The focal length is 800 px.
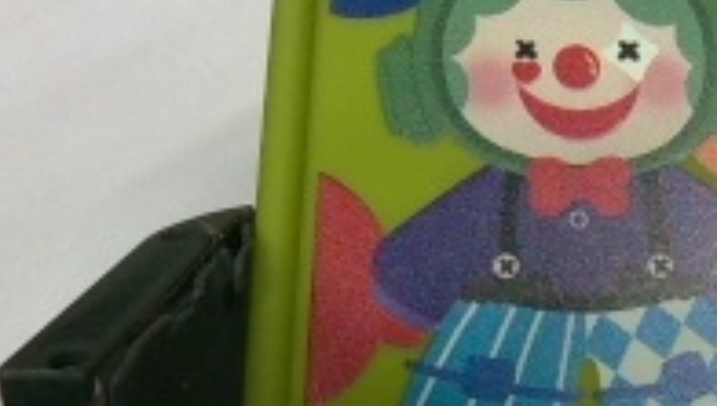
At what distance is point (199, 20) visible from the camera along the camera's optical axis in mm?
274

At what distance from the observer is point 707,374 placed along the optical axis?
7.7cm

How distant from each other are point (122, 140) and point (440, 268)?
0.601 feet

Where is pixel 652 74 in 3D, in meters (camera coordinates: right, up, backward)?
(0.034, 0.015, -0.087)

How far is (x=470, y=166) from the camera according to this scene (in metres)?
0.088

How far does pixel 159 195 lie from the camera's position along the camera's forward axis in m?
0.234

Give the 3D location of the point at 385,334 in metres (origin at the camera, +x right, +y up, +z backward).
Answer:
(0.003, -0.014, -0.084)

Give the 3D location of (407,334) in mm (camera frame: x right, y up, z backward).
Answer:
(5, -14, -84)

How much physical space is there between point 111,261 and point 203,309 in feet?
0.504

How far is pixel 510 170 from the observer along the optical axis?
0.285 ft

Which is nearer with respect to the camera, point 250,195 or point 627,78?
point 627,78

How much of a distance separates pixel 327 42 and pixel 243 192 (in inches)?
5.38

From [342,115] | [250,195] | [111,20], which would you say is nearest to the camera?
[342,115]

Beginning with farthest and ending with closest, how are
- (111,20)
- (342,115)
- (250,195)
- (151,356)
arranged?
(111,20)
(250,195)
(342,115)
(151,356)

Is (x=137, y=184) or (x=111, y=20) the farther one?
(x=111, y=20)

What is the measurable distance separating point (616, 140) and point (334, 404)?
0.042 metres

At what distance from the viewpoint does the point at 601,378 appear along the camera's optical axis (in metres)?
0.079

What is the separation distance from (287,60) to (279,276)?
25mm

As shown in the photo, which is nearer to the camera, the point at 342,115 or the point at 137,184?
the point at 342,115

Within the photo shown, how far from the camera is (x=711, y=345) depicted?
7.8 cm

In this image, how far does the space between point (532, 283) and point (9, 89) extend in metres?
0.234

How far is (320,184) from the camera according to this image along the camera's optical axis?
90mm

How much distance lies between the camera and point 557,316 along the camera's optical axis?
81 mm
